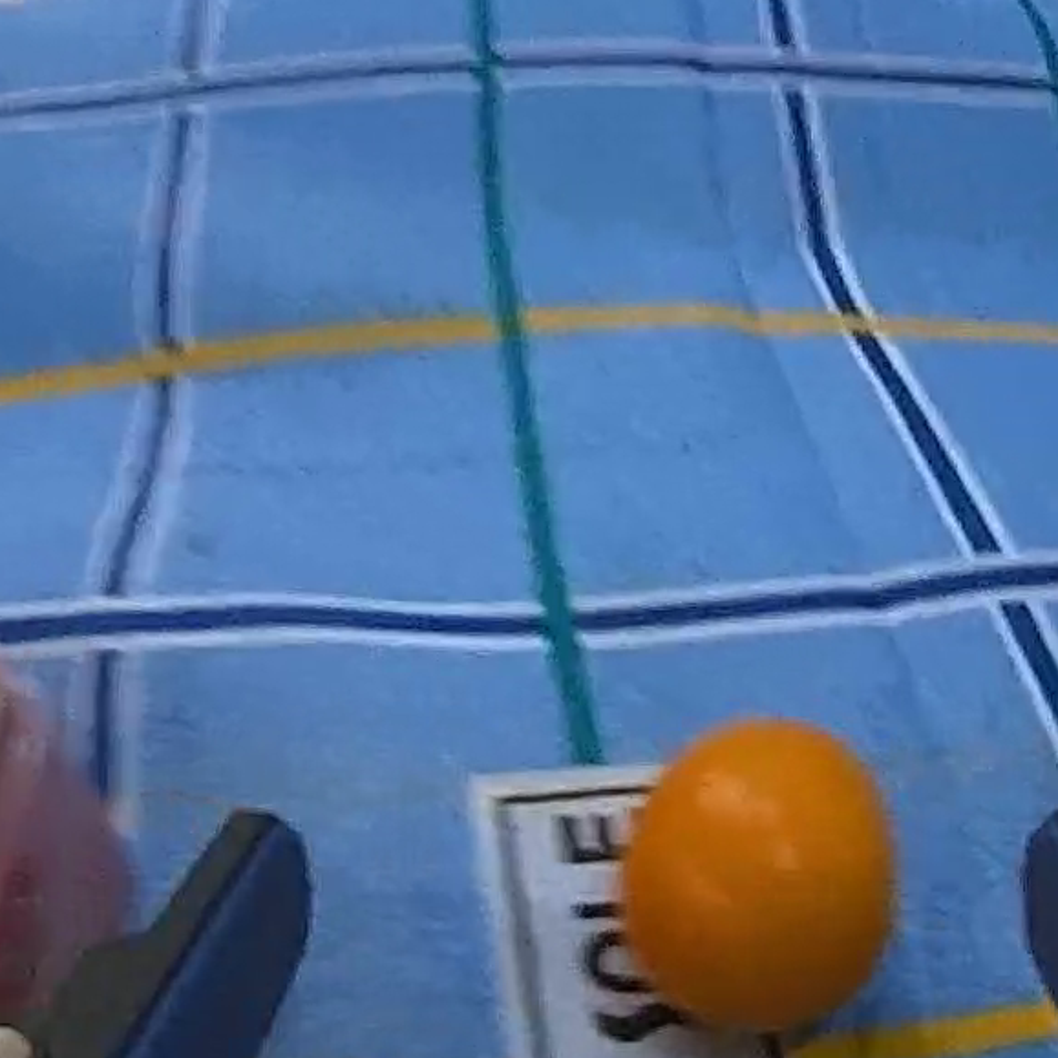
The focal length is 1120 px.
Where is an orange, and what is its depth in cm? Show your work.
Pixel: (762, 870)
Endpoints: (620, 878), (898, 878)
Size in pixels = 898 - 620 = 278 px
True size ~ 3.3 cm
Distance from the camera = focal length * true size / size in pixels = 1120 * 3.3 / 278 = 13.3 cm
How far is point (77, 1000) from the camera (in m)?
0.077
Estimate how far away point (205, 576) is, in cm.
18.7
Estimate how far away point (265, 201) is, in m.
0.242
